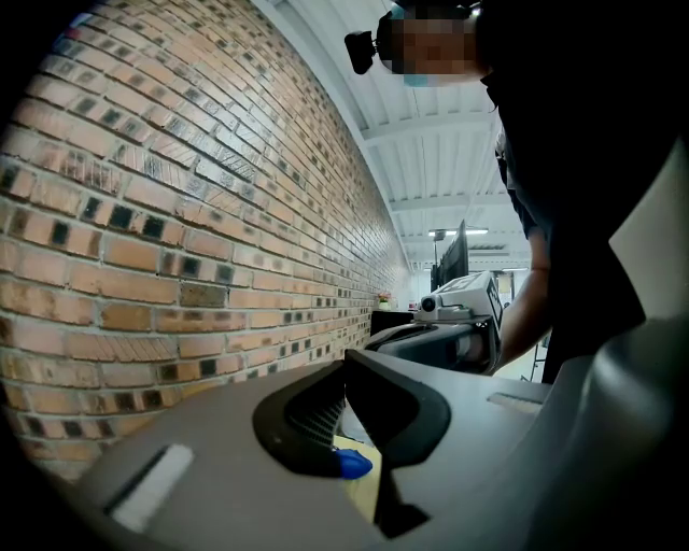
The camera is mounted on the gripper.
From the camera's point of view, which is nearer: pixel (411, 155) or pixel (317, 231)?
pixel (317, 231)
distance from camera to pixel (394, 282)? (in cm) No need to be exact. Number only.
273
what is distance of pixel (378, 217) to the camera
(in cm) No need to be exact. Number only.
173
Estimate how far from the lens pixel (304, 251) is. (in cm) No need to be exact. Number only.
66
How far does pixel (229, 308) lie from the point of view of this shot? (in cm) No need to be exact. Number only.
37
